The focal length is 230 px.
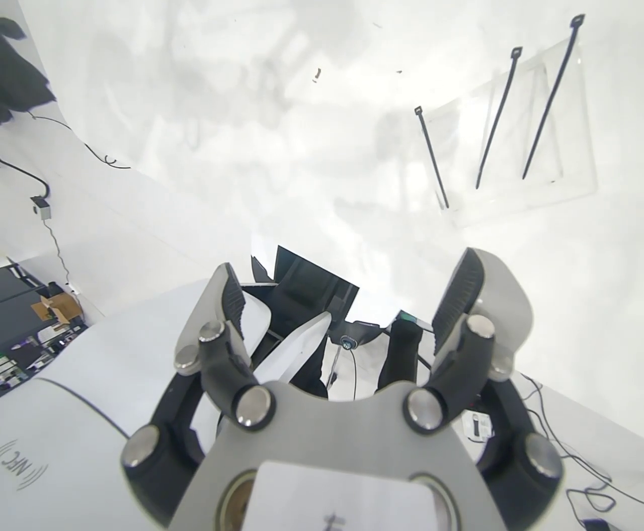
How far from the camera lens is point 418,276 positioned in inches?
10.20

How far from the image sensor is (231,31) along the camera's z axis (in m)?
0.222

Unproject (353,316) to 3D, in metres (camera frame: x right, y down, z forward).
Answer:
(0.042, 0.228, 0.749)

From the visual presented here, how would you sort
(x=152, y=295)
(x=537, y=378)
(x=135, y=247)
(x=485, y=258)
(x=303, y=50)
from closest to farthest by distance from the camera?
1. (x=485, y=258)
2. (x=303, y=50)
3. (x=537, y=378)
4. (x=135, y=247)
5. (x=152, y=295)

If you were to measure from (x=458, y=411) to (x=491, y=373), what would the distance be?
0.021m

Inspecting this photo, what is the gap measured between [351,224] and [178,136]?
0.268 meters

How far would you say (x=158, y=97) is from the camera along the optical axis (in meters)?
0.289

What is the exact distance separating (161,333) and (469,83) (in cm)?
40.5

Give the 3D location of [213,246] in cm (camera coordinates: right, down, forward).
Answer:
(-86.7, -1.5, 151.3)

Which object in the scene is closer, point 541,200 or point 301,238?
point 541,200

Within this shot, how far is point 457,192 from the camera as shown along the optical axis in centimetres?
20.7

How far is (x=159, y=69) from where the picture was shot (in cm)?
27.2

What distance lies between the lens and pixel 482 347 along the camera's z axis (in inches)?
2.72

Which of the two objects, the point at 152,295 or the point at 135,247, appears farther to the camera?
the point at 152,295

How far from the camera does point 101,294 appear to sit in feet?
8.834

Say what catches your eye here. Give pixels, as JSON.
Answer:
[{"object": "clear plastic sheet", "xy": [574, 151]}]

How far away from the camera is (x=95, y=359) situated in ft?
0.762

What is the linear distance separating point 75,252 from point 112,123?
3.306 m
